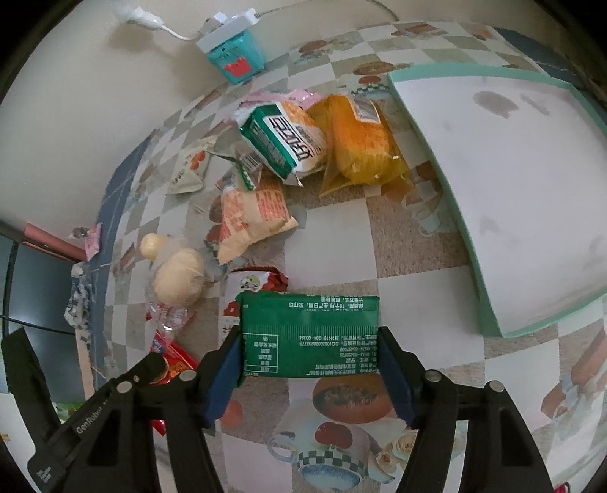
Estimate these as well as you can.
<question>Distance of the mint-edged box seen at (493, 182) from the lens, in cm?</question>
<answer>12.2 cm</answer>
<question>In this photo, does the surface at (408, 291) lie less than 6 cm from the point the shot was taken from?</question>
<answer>Nope</answer>
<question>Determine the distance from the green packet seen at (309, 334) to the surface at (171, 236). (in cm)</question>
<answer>22.8 cm</answer>
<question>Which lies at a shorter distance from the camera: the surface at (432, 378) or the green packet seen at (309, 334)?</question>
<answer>The surface at (432, 378)</answer>
